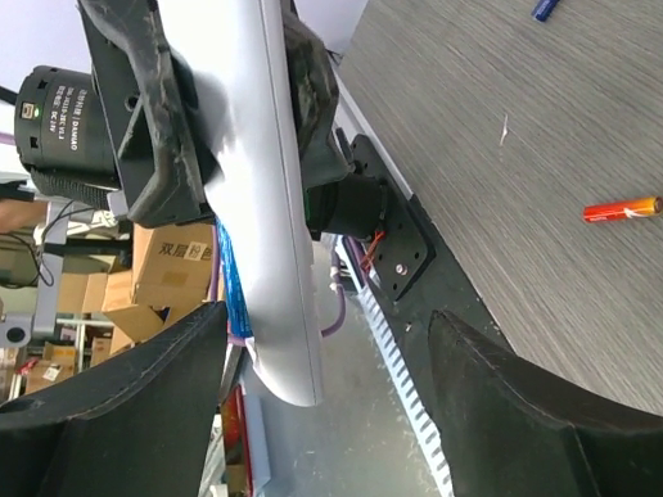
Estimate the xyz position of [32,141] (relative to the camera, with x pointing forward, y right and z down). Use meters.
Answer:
(0.236, -0.141, -0.050)

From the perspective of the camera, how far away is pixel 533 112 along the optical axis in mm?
357

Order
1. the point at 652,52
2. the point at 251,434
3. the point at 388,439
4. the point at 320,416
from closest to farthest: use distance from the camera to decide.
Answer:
1. the point at 652,52
2. the point at 388,439
3. the point at 320,416
4. the point at 251,434

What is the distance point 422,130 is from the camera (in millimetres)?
473

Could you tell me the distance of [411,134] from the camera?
48.8cm

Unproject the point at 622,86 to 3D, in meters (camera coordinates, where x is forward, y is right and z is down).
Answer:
(0.299, 0.175, -0.097)

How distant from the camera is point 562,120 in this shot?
335 millimetres

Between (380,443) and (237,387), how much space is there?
31.4 cm

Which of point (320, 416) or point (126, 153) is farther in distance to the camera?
point (320, 416)

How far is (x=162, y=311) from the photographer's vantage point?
121.26 inches

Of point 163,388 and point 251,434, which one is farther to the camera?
point 251,434

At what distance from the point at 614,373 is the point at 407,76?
0.340 m

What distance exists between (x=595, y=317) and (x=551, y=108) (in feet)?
0.479

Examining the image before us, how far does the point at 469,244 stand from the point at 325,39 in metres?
0.410

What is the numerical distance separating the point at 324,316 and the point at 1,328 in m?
0.479

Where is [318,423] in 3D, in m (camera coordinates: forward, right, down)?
(0.572, -0.015, 0.200)

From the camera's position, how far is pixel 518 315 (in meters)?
0.348

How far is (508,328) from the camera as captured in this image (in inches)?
13.96

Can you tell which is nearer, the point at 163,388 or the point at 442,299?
the point at 163,388

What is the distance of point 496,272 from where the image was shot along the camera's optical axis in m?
0.371

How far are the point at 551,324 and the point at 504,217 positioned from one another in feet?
0.285

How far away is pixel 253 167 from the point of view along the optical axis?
10.5cm

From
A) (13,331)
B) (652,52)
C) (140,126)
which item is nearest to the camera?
(140,126)
